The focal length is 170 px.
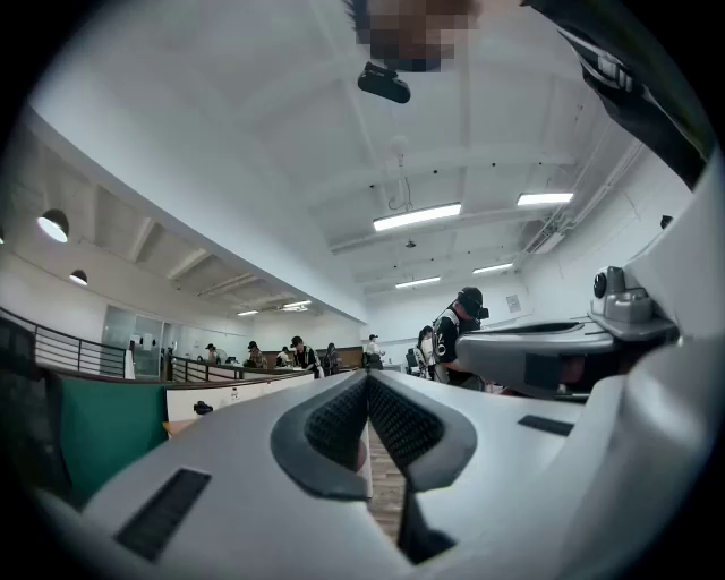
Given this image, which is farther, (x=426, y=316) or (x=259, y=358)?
(x=426, y=316)

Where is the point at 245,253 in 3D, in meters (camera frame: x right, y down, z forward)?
(-1.175, -0.360, 1.509)

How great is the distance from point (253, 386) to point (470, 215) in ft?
13.534

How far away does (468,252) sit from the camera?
4.163m

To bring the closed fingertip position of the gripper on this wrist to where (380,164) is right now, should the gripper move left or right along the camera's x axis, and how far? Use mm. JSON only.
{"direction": "right", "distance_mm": 254}

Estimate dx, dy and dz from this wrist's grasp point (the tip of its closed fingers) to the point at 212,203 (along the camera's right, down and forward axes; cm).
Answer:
(-135.0, -82.5, 103.3)

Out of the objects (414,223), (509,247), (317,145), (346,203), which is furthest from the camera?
(509,247)

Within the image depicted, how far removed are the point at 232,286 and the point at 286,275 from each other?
3.773 m

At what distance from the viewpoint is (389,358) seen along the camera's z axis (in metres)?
4.984

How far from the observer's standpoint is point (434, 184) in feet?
7.860

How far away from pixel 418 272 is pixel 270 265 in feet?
13.670

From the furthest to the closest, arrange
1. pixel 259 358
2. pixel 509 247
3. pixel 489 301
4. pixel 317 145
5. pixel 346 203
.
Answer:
pixel 489 301 > pixel 509 247 > pixel 259 358 > pixel 346 203 > pixel 317 145

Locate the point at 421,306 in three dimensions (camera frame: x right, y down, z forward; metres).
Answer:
(1.918, 0.564, 5.201)

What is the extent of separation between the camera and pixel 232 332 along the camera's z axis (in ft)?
17.209

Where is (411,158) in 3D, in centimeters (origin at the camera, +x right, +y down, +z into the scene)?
(70.4, -183.4, 198.7)

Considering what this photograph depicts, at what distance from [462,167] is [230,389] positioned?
12.704 ft

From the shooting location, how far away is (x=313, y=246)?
2.888m

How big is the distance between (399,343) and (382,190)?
4.242m

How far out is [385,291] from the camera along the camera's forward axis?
18.345ft

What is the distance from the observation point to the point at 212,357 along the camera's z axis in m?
3.489

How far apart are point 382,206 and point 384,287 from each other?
303.3cm

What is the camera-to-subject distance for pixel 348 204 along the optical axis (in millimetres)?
2744

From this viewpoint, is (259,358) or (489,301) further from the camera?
(489,301)

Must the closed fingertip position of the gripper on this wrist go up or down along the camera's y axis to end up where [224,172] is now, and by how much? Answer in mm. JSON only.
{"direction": "up", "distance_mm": 1226}

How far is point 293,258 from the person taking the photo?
2.338m

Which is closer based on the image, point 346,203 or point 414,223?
point 346,203

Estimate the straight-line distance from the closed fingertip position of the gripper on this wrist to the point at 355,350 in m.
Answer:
5.635
